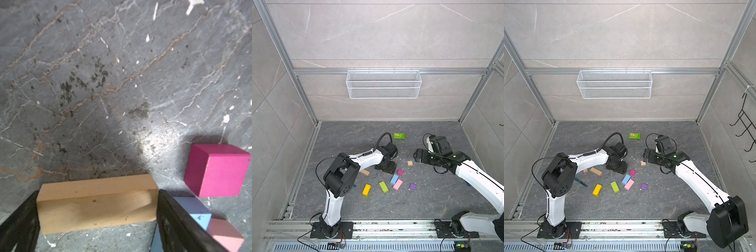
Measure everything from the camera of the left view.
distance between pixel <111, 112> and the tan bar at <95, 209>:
0.06 m
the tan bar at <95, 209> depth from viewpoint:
0.09 m
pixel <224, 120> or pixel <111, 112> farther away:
pixel <224, 120>
